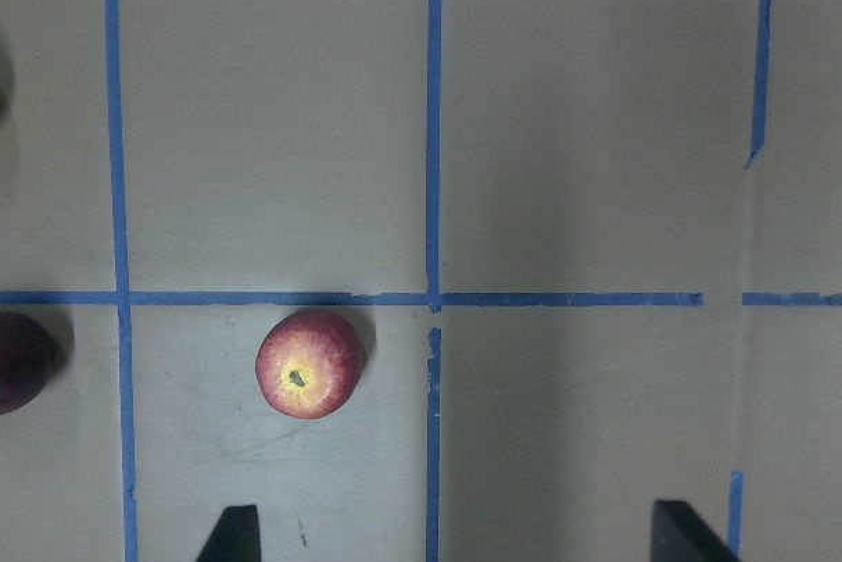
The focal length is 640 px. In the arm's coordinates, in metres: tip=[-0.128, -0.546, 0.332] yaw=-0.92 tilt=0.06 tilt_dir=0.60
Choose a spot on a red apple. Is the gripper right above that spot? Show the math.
Red apple: pixel (310, 360)
Spot straight below the gripper: (420, 338)
Offset right in the picture ≈ -0.077 m
Offset up in the picture ≈ -0.005 m
Picture right, in the arm's axes = (cos(yaw), sin(yaw)) = (cos(-0.92), sin(-0.92)) = (0.606, -0.796)
Picture up, in the arm's axes = (-sin(yaw), cos(yaw)) = (0.796, 0.606)
Move = offset right × picture right + offset up × picture up = -0.077 × (0.606, -0.796) + (-0.005) × (0.796, 0.606) = (-0.051, 0.058) m
Target = tip + move = (-0.128, -0.546) + (-0.051, 0.058) = (-0.179, -0.488) m
Length of the move = √((-0.051)² + 0.058²) = 0.077 m
Lined up (within 0.02 m)? 0.077 ≥ 0.02, so no
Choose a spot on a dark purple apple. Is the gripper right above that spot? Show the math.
Dark purple apple: pixel (4, 353)
Spot straight below the gripper: (420, 338)
Offset right in the picture ≈ -0.289 m
Offset up in the picture ≈ 0.003 m
Picture right, in the arm's axes = (cos(yaw), sin(yaw)) = (cos(-0.92), sin(-0.92)) = (0.606, -0.796)
Picture up, in the arm's axes = (-sin(yaw), cos(yaw)) = (0.796, 0.606)
Move = offset right × picture right + offset up × picture up = -0.289 × (0.606, -0.796) + 0.003 × (0.796, 0.606) = (-0.173, 0.232) m
Target = tip + move = (-0.128, -0.546) + (-0.173, 0.232) = (-0.301, -0.314) m
Length of the move = √((-0.173)² + 0.232²) = 0.289 m
Lined up (within 0.02 m)? 0.289 ≥ 0.02, so no
